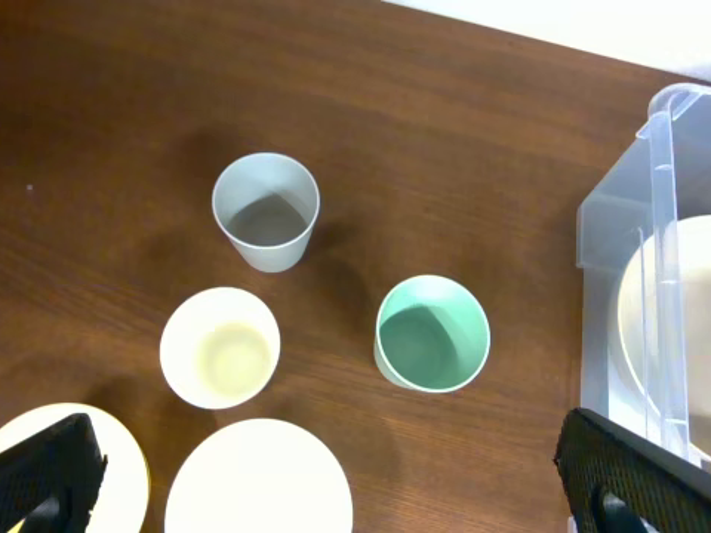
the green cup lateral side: right
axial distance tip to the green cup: 259 mm
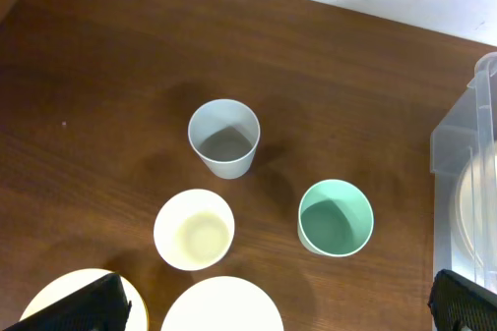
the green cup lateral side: right
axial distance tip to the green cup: 261 mm
